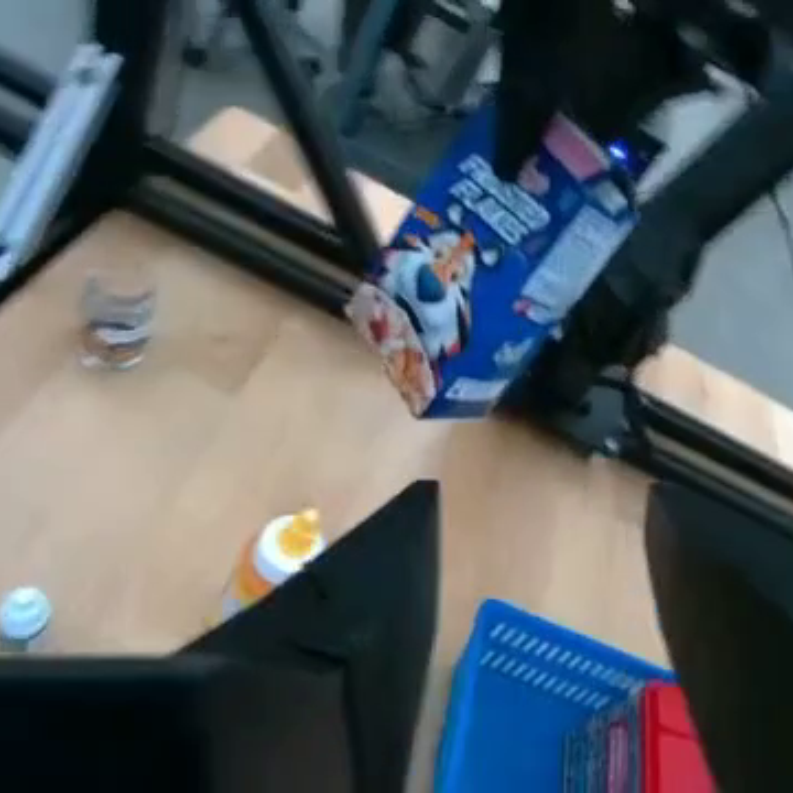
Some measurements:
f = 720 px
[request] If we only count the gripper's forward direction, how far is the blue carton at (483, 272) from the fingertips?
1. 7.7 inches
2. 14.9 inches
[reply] 1
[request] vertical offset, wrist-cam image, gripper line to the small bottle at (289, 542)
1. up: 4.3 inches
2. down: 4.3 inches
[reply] 2
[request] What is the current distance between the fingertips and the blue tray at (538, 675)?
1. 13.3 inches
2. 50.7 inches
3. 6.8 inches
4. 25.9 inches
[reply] 1
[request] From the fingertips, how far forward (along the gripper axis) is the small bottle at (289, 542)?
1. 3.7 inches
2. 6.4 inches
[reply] 2
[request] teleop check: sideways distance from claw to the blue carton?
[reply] left: 0.4 inches
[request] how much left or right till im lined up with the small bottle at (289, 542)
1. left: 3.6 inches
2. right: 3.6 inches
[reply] 1
